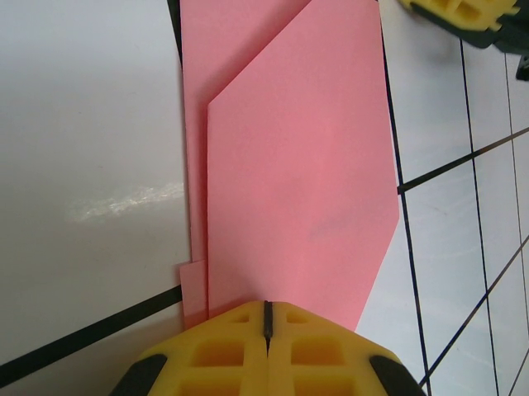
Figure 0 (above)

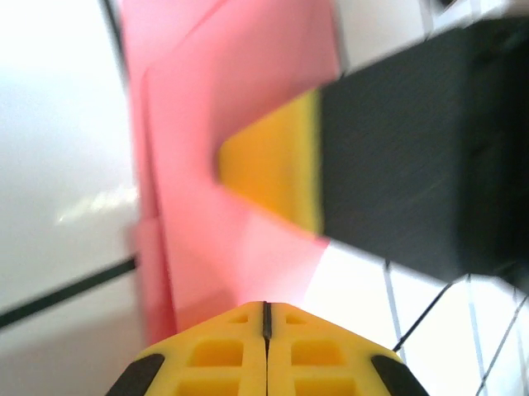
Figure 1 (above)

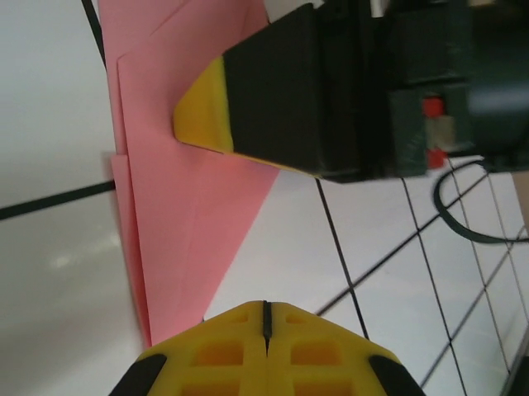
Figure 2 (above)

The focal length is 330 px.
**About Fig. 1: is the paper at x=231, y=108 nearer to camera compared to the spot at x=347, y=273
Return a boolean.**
True

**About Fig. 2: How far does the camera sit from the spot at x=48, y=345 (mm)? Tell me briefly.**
It's roughly 108 millimetres from the lens.

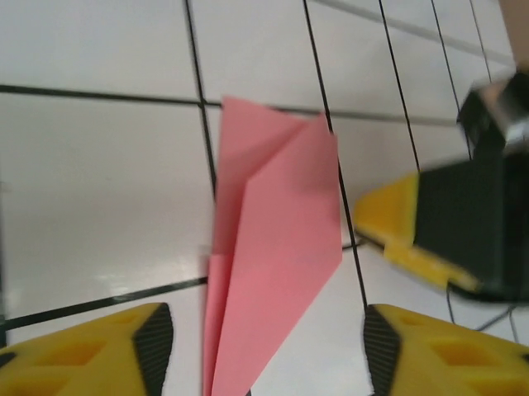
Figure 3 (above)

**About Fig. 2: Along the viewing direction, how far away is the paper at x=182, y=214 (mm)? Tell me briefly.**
Depth: 144 millimetres.

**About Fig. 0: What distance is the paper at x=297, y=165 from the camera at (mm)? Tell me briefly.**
That's 109 millimetres.

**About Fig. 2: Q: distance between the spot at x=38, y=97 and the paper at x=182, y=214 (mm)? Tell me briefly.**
The distance is about 68 millimetres.

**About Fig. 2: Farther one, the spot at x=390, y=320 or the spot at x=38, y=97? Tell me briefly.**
The more distant is the spot at x=390, y=320.

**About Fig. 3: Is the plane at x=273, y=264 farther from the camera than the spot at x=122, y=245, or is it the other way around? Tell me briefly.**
The plane at x=273, y=264, I'd say.

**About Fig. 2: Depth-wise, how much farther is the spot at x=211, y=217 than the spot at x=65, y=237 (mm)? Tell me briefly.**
37 millimetres.

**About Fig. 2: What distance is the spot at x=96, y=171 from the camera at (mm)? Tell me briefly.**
Around 124 millimetres.

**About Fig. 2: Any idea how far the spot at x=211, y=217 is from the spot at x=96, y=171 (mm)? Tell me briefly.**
Best guess: 52 millimetres.

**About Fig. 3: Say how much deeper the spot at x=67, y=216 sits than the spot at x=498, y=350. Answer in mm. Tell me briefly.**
Roughly 81 millimetres.

